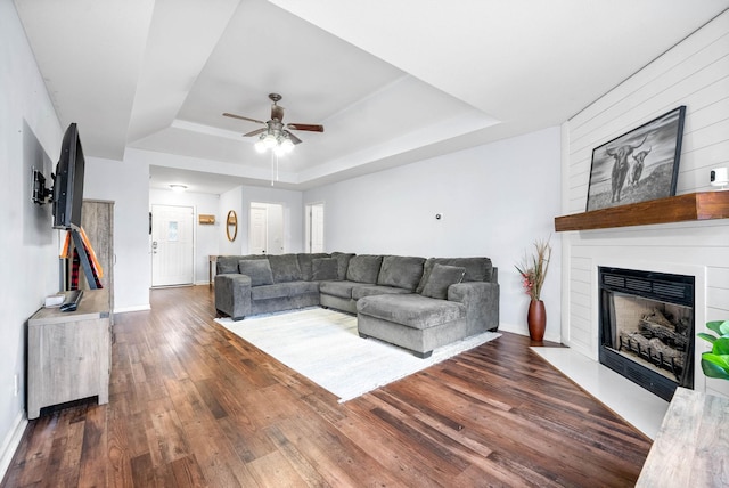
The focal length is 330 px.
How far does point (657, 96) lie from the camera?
240 cm

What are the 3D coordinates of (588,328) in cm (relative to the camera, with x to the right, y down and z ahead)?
(216, 82, 315)

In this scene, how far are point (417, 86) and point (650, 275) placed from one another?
265 cm

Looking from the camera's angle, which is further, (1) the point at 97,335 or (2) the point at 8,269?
(1) the point at 97,335

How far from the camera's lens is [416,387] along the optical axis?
8.32 ft

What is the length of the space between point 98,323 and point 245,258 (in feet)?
10.3

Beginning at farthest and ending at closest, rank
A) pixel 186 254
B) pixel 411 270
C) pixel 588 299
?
pixel 186 254 → pixel 411 270 → pixel 588 299

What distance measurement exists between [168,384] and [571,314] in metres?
3.85

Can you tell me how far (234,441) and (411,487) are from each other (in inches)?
39.6

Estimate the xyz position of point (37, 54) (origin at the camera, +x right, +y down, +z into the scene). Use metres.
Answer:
(-2.18, -1.26, 2.18)

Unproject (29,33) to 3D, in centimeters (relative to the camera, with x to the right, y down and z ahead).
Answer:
(-201, -126, 196)

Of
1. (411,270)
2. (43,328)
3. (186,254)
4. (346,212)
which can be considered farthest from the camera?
(186,254)

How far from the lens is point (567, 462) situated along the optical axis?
1659mm

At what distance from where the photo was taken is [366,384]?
2.55 meters

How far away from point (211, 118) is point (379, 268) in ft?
10.7

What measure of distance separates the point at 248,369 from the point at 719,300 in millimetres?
3331

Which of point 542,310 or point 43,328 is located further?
point 542,310

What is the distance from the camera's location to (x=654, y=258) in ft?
7.89

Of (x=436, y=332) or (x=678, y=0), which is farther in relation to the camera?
(x=436, y=332)

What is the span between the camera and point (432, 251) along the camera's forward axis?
5.05 m

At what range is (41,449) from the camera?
1771 millimetres

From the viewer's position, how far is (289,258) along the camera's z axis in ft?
18.8

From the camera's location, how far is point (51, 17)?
6.00 ft
